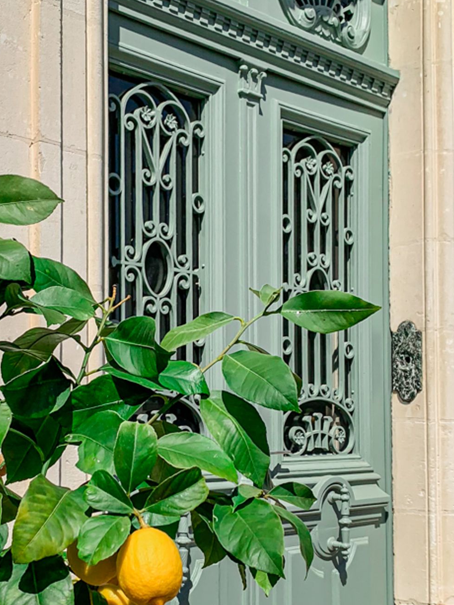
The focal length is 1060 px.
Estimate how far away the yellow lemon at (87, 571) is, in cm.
121.1
